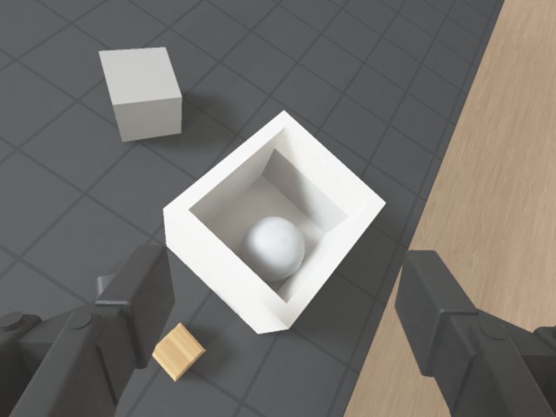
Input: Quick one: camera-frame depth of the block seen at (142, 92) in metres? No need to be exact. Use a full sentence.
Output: Along the camera's viewing axis, the block seen at (142, 92) is 0.21 m out.
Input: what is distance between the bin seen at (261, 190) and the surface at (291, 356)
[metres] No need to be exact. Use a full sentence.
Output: The 3D distance between the bin seen at (261, 190) and the surface at (291, 356) comes to 0.11 m.
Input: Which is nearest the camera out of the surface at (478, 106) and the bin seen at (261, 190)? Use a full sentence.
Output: Of the surface at (478, 106) and the bin seen at (261, 190), nearest the camera position is the bin seen at (261, 190).
